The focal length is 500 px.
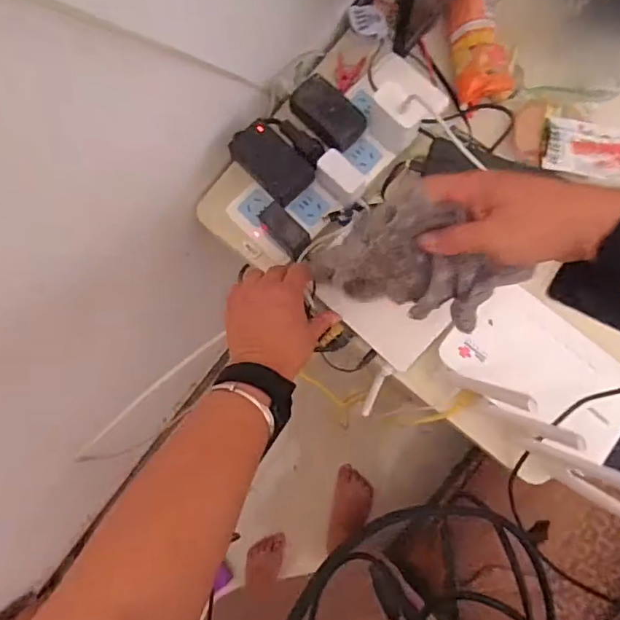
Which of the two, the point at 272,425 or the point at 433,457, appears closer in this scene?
the point at 272,425

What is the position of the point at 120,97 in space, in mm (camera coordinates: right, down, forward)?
(-215, -241, 567)

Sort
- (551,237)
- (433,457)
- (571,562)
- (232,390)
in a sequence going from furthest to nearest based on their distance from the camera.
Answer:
1. (433,457)
2. (571,562)
3. (232,390)
4. (551,237)

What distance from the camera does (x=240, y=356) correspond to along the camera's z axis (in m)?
0.44

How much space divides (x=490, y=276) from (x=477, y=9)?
36.5cm

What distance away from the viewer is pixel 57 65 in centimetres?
50.5

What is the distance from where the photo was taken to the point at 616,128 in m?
0.58

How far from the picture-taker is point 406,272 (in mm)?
398

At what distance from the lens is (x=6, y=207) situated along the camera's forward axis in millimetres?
455

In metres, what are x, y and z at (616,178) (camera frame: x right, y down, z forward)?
(0.343, -0.148, 0.564)

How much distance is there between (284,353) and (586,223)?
247 millimetres

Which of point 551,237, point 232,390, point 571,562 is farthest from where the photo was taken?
point 571,562

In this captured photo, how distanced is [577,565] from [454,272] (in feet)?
2.36

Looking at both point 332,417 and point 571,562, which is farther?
point 332,417

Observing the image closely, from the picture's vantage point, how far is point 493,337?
0.54 metres

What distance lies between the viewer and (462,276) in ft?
1.24

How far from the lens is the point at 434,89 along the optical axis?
22.24 inches

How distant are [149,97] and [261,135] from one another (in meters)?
0.17

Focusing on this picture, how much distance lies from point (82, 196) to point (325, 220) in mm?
262

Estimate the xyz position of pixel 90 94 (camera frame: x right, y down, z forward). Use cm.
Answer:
(-23.7, -23.3, 53.9)

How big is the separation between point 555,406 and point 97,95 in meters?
0.59

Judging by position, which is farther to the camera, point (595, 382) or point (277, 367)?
point (595, 382)

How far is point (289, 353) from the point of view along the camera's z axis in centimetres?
43.8
